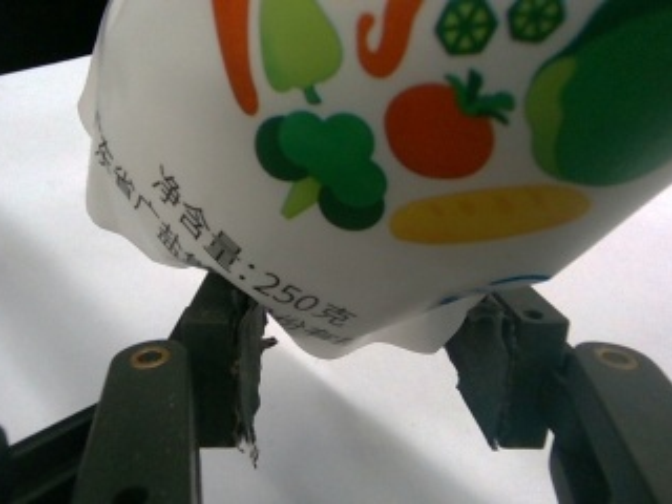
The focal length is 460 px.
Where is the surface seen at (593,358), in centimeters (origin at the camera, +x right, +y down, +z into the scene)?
(3.7, 1.5, 6.8)

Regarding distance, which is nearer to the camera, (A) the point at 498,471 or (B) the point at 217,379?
(B) the point at 217,379

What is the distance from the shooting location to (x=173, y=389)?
0.198ft

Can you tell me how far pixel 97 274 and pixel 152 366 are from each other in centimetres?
12.6

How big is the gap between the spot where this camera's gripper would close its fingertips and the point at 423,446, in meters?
0.057

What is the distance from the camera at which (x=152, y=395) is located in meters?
0.059

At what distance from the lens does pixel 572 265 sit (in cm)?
19.3

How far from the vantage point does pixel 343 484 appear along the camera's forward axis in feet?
0.402

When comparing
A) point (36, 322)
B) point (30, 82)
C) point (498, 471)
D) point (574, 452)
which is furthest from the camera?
point (30, 82)

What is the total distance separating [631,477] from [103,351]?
145 mm

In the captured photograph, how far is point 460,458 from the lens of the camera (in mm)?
130

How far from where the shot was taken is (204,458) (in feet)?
0.408

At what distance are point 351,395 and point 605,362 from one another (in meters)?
0.087

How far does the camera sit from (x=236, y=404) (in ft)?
0.246

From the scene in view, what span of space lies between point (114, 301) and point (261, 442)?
0.077m

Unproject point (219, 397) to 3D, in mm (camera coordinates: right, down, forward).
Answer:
(-19, 24, 74)

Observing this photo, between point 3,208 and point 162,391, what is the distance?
18.9 centimetres

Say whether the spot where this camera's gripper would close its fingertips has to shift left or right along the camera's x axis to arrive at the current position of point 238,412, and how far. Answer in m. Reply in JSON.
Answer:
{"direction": "left", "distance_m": 0.020}

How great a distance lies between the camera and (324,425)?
13.4 cm

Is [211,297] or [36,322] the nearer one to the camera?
[211,297]

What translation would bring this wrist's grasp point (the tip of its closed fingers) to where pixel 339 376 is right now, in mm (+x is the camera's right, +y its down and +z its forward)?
(-3, 34, 34)

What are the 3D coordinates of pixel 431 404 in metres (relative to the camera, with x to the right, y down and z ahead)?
(0.029, 0.047, 0.142)

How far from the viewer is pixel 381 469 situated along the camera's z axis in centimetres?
12.6

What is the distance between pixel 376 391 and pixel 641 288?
0.120 m

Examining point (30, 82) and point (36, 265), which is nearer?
point (36, 265)

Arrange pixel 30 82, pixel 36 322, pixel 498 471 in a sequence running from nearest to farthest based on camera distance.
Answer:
pixel 498 471 → pixel 36 322 → pixel 30 82

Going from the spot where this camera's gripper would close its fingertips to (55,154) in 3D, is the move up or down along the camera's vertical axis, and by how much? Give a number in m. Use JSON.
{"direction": "up", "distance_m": 0.058}
